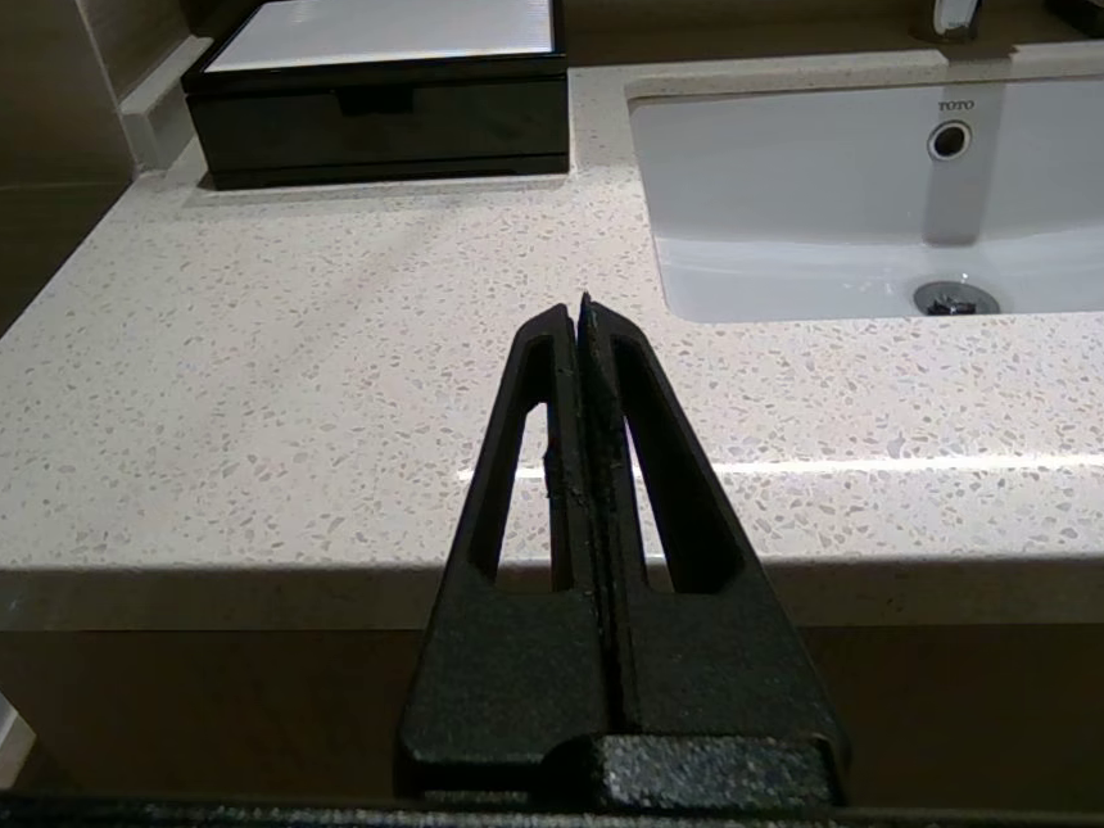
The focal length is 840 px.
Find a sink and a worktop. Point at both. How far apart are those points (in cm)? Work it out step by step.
Sink: pixel (1099, 161), depth ≈ 61.5 cm
Worktop: pixel (302, 392), depth ≈ 35.1 cm
Difference across the image ≈ 55.3 cm
Depth difference = 61.5 - 35.1 = 26.4 cm
Distance = √(difference across the image² + depth difference²) = √(55.3² + 26.4²) = 61.3 cm
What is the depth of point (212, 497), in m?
0.310
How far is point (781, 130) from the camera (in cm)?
61.2
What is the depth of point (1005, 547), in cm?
26.6
